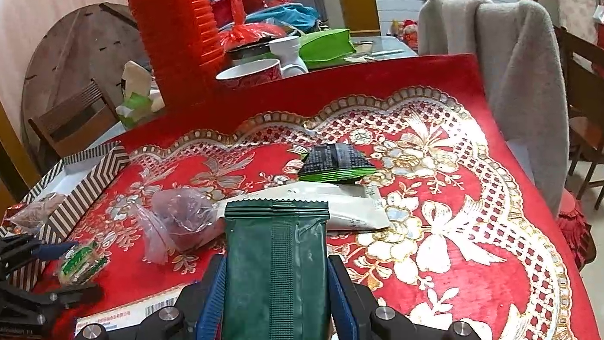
Report the longest visible dimension of the small dark pouch @ (334,160).
(A) 5.7 centimetres (B) 3.5 centimetres (C) 2.2 centimetres (D) 9.2 centimetres
Answer: A
Seen from the camera, which is farther off, the white packet @ (354,209) or the dark green packet @ (276,294)?
(A) the white packet (B) the dark green packet
Answer: A
distance from the small dark pouch @ (334,160) to the dark green packet @ (276,294)?
(A) 25.5 centimetres (B) 14.1 centimetres (C) 46.0 centimetres (D) 83.1 centimetres
Answer: B
